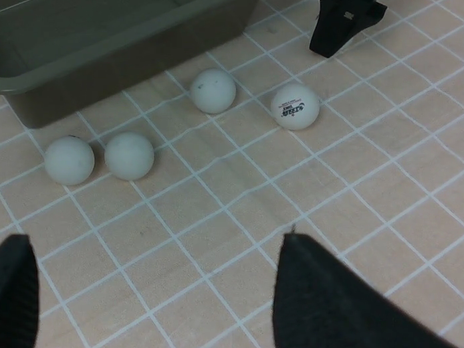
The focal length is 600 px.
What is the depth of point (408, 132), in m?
0.521
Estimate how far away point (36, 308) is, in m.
0.114
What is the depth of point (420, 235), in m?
0.457
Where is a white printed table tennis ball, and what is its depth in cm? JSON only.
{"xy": [130, 153], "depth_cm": 46.8}
